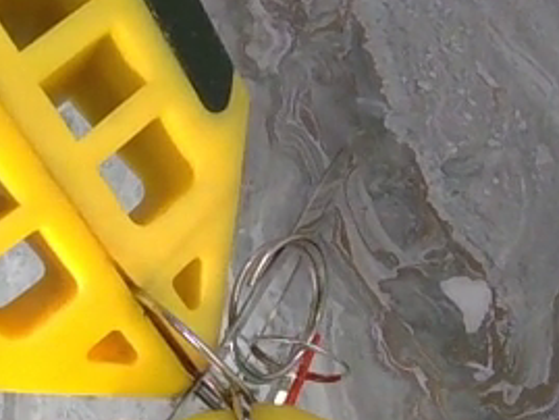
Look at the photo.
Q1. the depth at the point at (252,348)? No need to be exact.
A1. 11 inches

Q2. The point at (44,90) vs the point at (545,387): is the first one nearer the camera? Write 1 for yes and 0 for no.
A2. 1

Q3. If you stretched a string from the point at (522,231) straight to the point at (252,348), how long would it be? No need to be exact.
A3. 5 inches

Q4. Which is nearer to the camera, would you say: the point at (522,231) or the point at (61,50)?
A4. the point at (61,50)

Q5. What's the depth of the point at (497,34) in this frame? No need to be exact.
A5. 15 inches

